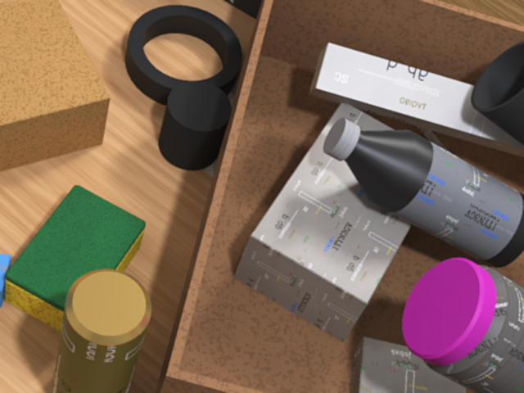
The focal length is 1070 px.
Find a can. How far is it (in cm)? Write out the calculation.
Position in the image: (101, 333)
Opposite edges: (62, 327), (143, 340)
Apparent span = √((143 - 62)² + (340 - 327)²) = 82 px
Actual span ≈ 5.1 cm
Depth = focal length · actual span / apparent span = 1070 · 5.1 / 82 = 66.5 cm
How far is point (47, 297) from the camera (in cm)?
75.5
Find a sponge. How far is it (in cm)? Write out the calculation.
Position in the image: (71, 253)
Opposite edges: (31, 314), (116, 205)
Apparent span = √((116 - 31)² + (314 - 205)²) = 138 px
Actual span ≈ 10.3 cm
Depth = focal length · actual span / apparent span = 1070 · 10.3 / 138 = 79.9 cm
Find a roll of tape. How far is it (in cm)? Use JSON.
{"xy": [187, 25], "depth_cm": 96.8}
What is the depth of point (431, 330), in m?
0.677
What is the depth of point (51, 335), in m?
0.781
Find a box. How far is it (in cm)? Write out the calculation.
Position in the image: (323, 240)
Opposite edges: (284, 186), (395, 252)
Apparent span = √((395 - 284)² + (252 - 186)²) = 129 px
Actual span ≈ 9.9 cm
Depth = focal length · actual span / apparent span = 1070 · 9.9 / 129 = 82.1 cm
